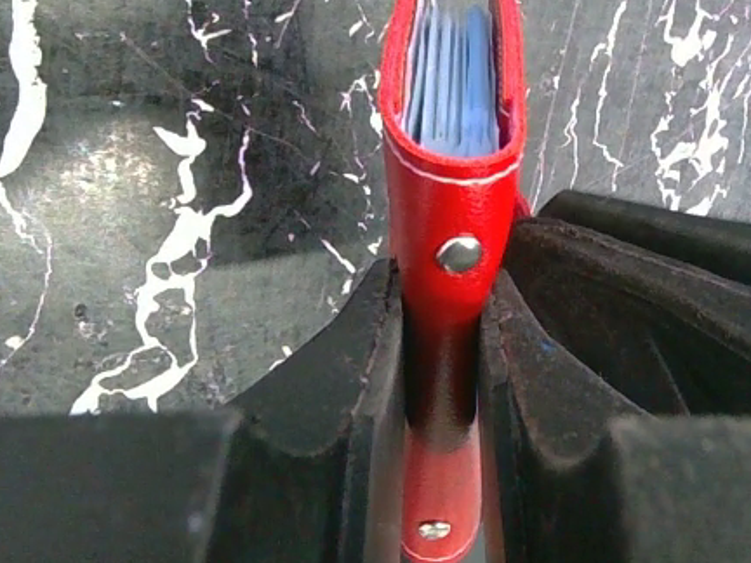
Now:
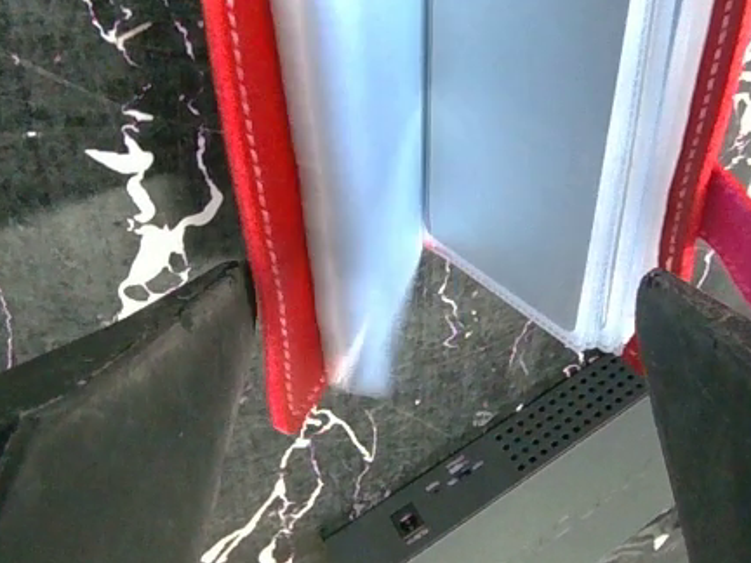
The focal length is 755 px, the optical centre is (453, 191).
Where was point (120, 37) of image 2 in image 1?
[205, 36]
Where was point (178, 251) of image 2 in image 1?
[204, 237]
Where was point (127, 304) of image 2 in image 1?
[151, 281]
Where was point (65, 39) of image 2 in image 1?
[164, 28]
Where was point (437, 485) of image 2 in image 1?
hidden
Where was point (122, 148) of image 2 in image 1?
[183, 131]
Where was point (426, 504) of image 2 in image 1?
hidden
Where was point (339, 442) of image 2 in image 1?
hidden
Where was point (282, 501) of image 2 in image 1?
hidden
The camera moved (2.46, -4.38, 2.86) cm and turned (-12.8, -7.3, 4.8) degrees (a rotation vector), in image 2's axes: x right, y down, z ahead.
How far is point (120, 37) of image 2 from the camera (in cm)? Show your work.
Same point in image 1: (205, 36)
Lens distortion: small
Corrected for the turn = (205, 36) rotated by (12.8, 7.3, -4.8) degrees = (275, -124)
Shift in y = -124 - 37 = -161 px
Pixels from centre = -124 - 191 = -315 px
Depth = (focal length · move down - pixels from centre · move ahead) / shift = (755 · (-4.38) - (-315) · 2.86) / (-161) = (-3306.9 - (-900.9)) / (-161) = -2406 / (-161) = 14.9 cm
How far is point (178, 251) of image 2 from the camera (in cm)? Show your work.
Same point in image 1: (204, 237)
Lens distortion: small
Corrected for the turn = (204, 237) rotated by (12.8, 7.3, -4.8) degrees = (303, 85)
Shift in y = 85 - 251 = -166 px
Pixels from centre = 85 - 191 = -106 px
Depth = (focal length · move down - pixels from centre · move ahead) / shift = (755 · (-4.38) - (-106) · 2.86) / (-166) = (-3306.9 - (-303.16)) / (-166) = -3003.74 / (-166) = 18.1 cm
